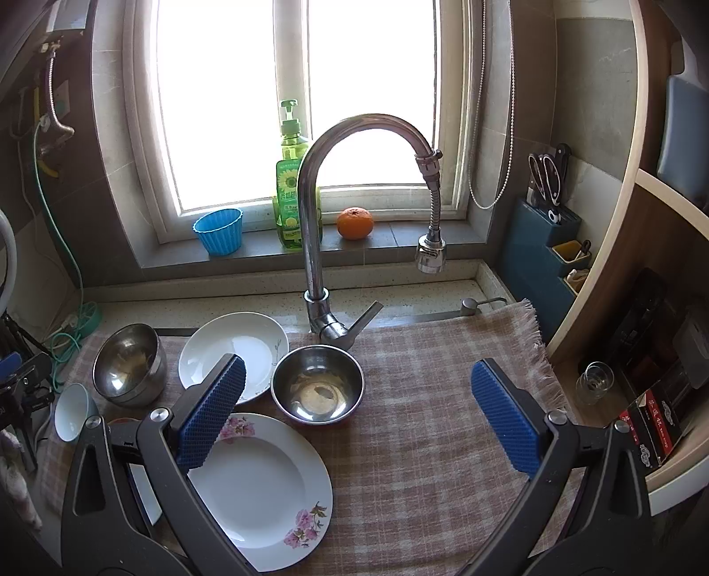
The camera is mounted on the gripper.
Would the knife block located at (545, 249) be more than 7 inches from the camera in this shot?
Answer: Yes
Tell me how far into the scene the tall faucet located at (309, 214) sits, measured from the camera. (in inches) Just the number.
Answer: 12.3
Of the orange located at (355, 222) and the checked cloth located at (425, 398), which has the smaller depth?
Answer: checked cloth
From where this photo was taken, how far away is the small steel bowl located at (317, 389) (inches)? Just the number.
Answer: 13.2
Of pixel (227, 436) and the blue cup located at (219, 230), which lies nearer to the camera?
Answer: pixel (227, 436)
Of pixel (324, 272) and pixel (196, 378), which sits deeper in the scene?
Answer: pixel (324, 272)
